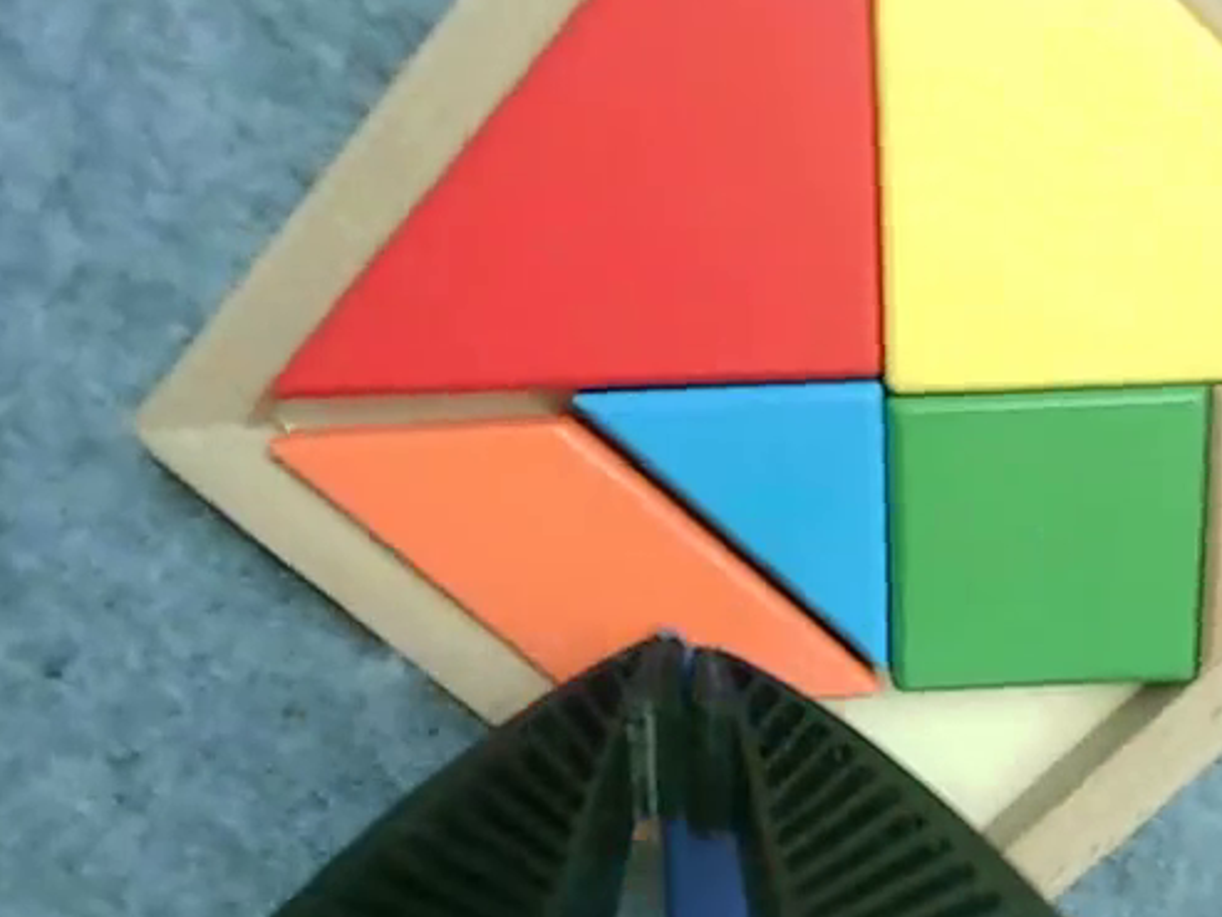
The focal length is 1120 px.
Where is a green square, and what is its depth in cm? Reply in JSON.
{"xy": [1049, 534], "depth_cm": 12.5}
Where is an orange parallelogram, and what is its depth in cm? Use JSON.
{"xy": [556, 524], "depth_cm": 12.8}
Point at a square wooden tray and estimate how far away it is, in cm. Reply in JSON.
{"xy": [368, 204], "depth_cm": 11.9}
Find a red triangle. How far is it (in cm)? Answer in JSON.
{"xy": [655, 167], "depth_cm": 11.7}
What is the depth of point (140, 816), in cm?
14.7
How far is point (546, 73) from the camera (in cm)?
11.5
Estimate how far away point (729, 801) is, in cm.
11.3
